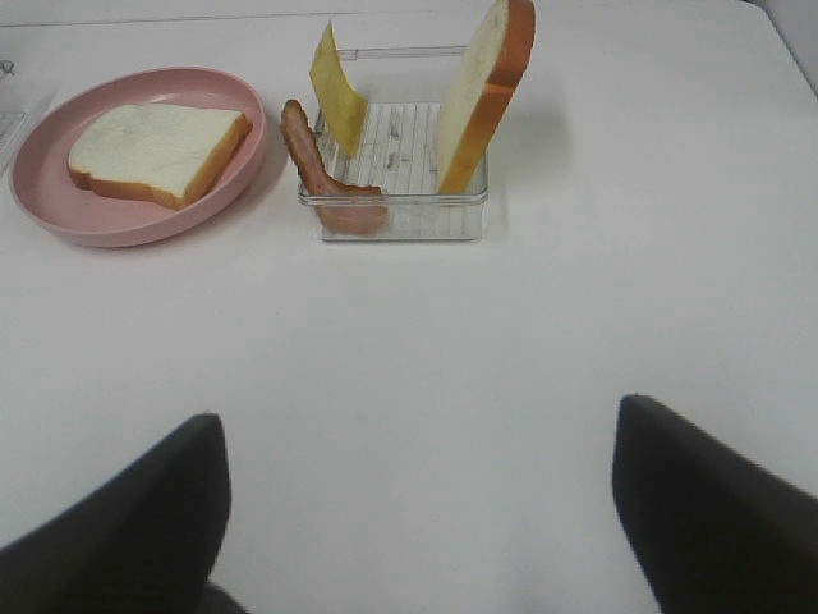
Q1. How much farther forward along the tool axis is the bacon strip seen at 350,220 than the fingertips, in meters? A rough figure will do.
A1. 0.35 m or so.

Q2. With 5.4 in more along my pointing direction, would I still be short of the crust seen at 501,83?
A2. yes

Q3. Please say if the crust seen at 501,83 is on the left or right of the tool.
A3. Pretty sure it's right.

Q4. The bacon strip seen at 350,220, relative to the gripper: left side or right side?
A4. Should be left.

